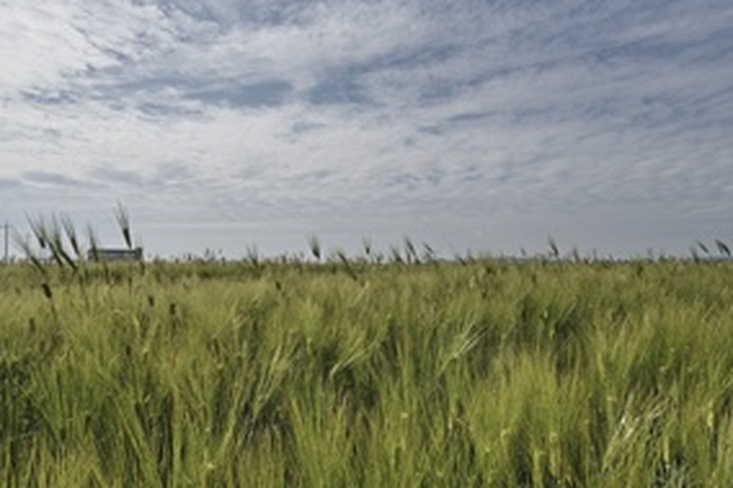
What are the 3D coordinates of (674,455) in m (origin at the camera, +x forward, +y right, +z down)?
(1.77, 0.80, 0.55)

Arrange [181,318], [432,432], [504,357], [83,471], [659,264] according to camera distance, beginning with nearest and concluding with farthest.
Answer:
[83,471]
[432,432]
[504,357]
[181,318]
[659,264]

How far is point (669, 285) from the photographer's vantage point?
6.28 metres

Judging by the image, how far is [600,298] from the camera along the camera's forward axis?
490cm

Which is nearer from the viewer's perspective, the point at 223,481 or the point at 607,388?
the point at 223,481

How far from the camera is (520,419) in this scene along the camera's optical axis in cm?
173

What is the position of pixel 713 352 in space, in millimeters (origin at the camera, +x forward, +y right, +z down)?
(2508, 1277, 405)

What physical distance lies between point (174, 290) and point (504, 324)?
262 cm

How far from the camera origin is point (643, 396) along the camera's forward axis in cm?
217

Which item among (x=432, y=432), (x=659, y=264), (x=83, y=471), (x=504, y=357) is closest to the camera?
(x=83, y=471)

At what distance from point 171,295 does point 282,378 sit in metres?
2.23

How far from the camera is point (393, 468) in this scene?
1.41 meters

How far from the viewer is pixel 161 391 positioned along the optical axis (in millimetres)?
2163

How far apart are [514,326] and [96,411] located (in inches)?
95.3

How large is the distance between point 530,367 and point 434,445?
57 cm

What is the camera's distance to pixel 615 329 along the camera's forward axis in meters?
3.30

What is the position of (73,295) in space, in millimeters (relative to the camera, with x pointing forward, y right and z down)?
(4123, -1797, 327)

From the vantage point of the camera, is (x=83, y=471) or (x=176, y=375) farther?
(x=176, y=375)

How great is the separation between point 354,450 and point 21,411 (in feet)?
4.24

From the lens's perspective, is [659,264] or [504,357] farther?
[659,264]

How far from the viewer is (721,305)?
4.79 meters

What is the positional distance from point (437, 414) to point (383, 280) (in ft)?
16.4

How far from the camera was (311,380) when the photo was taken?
253 centimetres
